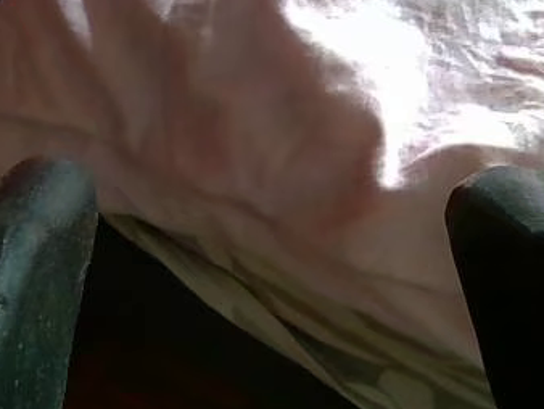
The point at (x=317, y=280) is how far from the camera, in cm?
25.5 cm
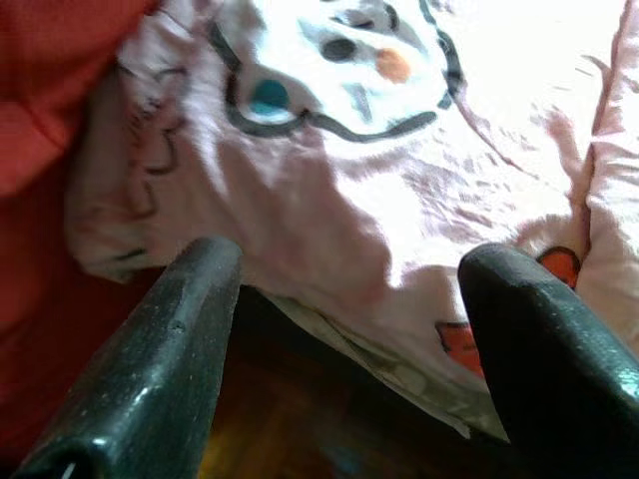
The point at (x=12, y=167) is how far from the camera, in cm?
26.8 cm
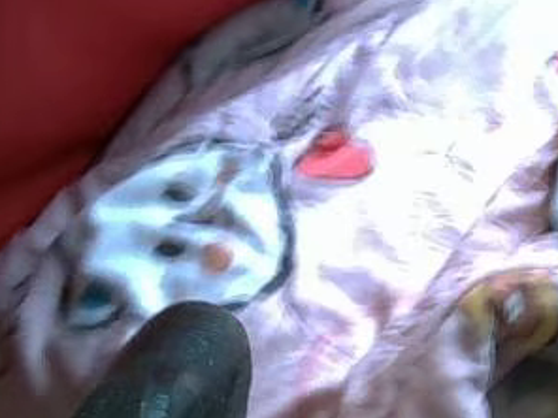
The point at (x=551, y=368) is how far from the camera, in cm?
44.5 cm
